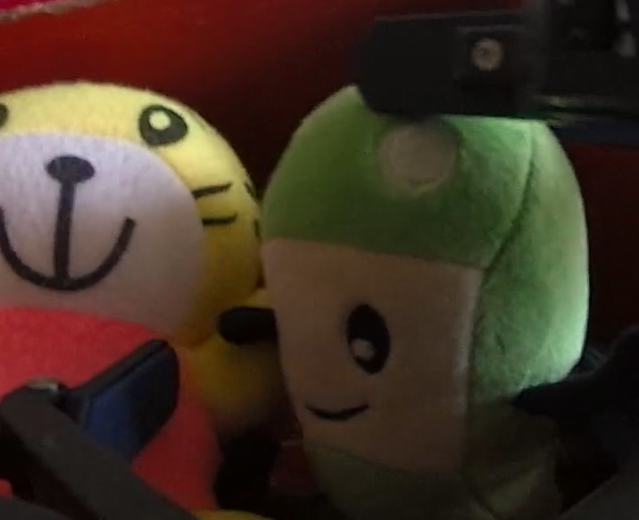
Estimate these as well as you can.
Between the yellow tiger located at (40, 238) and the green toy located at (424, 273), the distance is 9 cm.
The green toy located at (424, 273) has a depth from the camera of 12 cm.
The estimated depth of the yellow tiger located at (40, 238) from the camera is 15 cm.
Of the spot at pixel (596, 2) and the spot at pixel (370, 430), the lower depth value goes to the spot at pixel (596, 2).
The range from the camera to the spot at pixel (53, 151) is 17 cm.
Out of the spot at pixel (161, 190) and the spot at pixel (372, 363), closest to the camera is the spot at pixel (372, 363).
